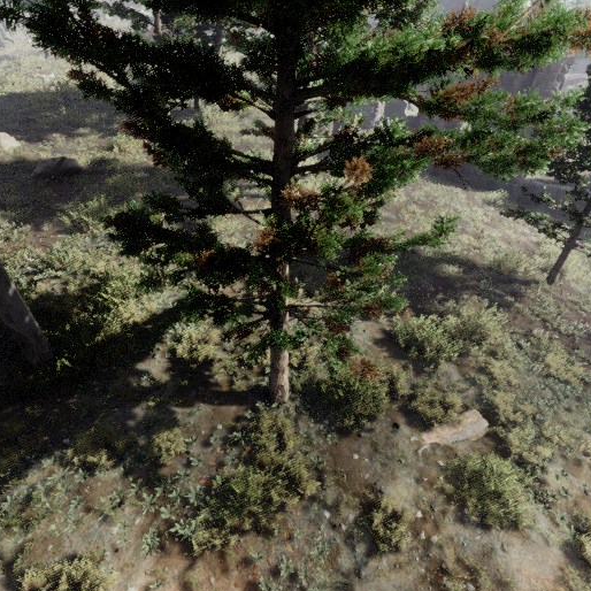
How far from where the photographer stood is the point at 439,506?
5.99 meters

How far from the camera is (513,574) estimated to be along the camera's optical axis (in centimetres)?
521

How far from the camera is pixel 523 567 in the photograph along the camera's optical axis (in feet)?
17.4

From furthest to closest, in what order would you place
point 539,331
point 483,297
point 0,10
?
1. point 483,297
2. point 539,331
3. point 0,10

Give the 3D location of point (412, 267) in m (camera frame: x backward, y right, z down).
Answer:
(-12.45, 4.00, -0.93)

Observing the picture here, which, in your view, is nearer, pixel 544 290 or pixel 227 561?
pixel 227 561

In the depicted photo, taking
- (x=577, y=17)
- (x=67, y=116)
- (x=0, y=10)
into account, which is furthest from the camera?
(x=67, y=116)

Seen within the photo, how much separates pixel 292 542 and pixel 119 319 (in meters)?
6.11

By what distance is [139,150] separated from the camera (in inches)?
750

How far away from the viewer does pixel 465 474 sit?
6.31 m

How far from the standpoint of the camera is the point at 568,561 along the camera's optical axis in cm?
547

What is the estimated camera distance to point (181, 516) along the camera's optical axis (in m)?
5.63

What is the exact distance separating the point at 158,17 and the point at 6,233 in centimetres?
1338

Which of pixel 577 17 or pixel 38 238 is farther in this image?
pixel 38 238

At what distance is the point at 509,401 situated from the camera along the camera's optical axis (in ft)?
25.9

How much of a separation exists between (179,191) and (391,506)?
14003 millimetres

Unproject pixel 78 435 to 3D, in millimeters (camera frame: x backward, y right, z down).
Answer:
(-6379, -3722, 2425)

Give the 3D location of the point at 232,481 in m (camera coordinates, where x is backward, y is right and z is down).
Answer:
(-5.80, -0.99, 2.98)

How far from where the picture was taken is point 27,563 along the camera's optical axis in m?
4.89

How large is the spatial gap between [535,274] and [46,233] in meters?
16.8

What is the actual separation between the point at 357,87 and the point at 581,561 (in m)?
7.77

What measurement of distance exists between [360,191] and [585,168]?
11.2 metres
